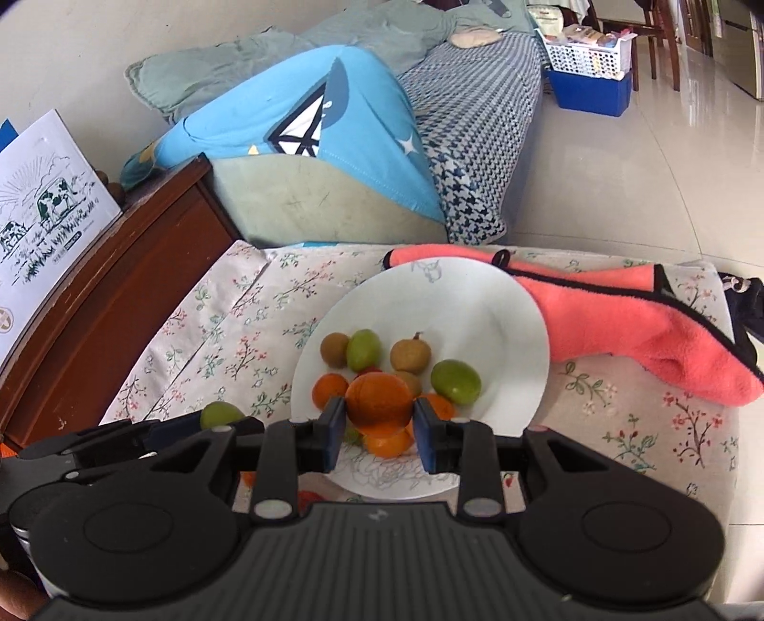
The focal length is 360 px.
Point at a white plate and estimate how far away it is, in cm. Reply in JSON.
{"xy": [473, 313], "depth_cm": 27.6}
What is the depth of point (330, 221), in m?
0.442
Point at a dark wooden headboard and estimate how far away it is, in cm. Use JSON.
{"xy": [75, 380], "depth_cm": 31.4}
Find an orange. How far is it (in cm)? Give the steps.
Location: (377, 400)
Edge pixels: (379, 372), (379, 437)
Size in the image = 437 - 372 = 65 px
Actual size: about 2.6 cm
Depth = focal length * actual size / size in the image = 360 * 2.6 / 65 = 14.4 cm
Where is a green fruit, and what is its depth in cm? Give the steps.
Location: (454, 380)
Edge pixels: (433, 367), (479, 395)
Size in the image = sqrt((479 - 433)^2 + (395 - 367)^2) = 54 px
Actual size: about 3.6 cm
Depth = focal length * actual size / size in the image = 360 * 3.6 / 54 = 24.0 cm
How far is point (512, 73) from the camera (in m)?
0.815
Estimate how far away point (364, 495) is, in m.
0.212
